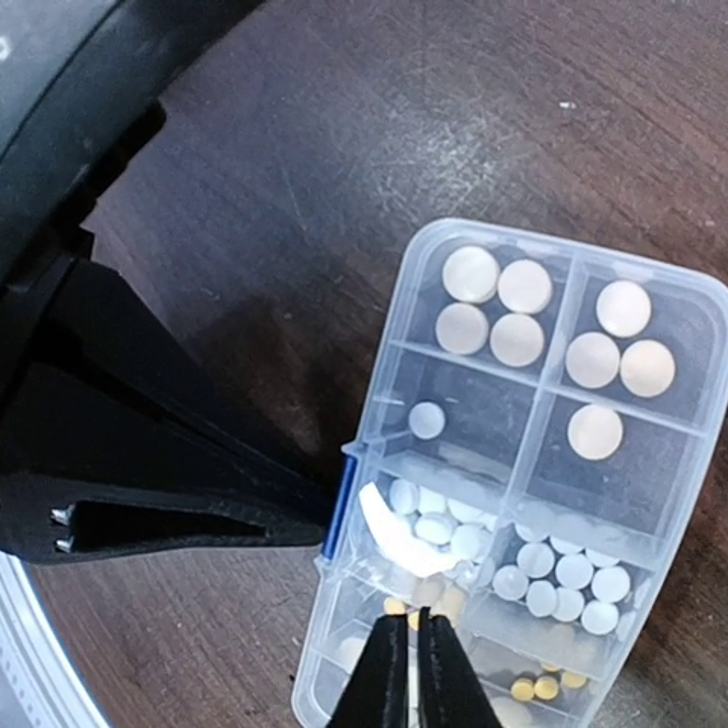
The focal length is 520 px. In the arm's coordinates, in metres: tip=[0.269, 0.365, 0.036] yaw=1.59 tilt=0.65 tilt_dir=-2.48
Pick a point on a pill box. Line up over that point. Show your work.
Pill box: pixel (504, 461)
Where the gripper would land: (431, 618)
Offset right in the image ~ 0.014 m
Offset up in the image ~ 0.034 m
Image right, in the arm's axes = (cos(yaw), sin(yaw)) = (cos(1.59), sin(1.59)) = (-0.019, 1.000)
Image up, in the arm's axes = (-sin(yaw), cos(yaw)) = (-1.000, -0.019)
Move = offset right * image right + offset up * image up = 0.014 * (-0.019, 1.000) + 0.034 * (-1.000, -0.019) = (-0.034, 0.013) m
Target = tip + move = (0.269, 0.365) + (-0.034, 0.013) = (0.235, 0.378) m
Distance to move = sqrt((-0.034)**2 + 0.013**2) = 0.036 m
Already lined up (within 0.02 m)? 0.036 >= 0.02, so no
